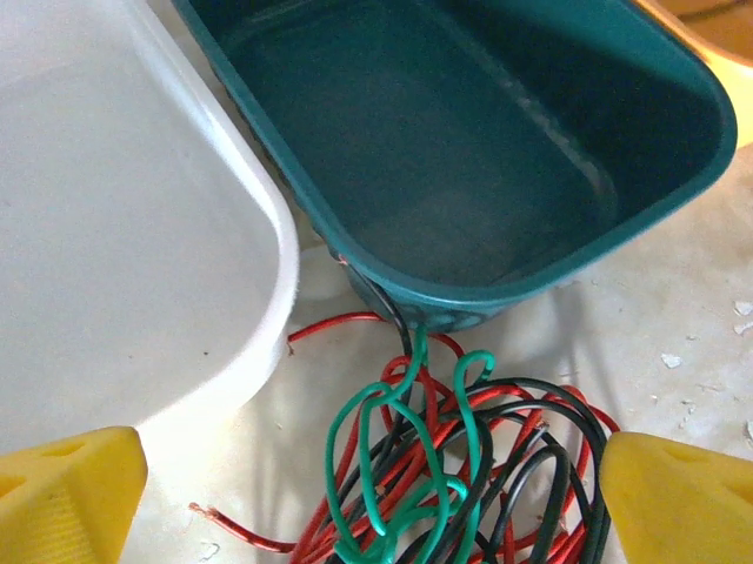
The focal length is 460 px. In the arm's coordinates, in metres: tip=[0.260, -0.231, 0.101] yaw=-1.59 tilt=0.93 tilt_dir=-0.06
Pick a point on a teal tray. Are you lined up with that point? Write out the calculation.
Teal tray: pixel (468, 147)
Going straight down, the gripper lands at: (358, 482)
Gap right in the picture: about 0.053 m
Gap up in the picture: about 0.160 m
Picture right, in the arm's axes = (cos(yaw), sin(yaw)) = (cos(-1.59), sin(-1.59)) = (-0.019, -1.000)
Picture up, in the arm's axes = (-sin(yaw), cos(yaw)) = (1.000, -0.019)
Move = gap right * picture right + gap up * picture up = 0.053 * (-0.019, -1.000) + 0.160 * (1.000, -0.019) = (0.159, -0.056) m
New position = tip + move = (0.260, -0.231) + (0.159, -0.056) = (0.419, -0.287) m
Length of the move = sqrt(0.159^2 + (-0.056)^2) = 0.169 m
Lined up (within 0.02 m)? 0.169 >= 0.02, so no
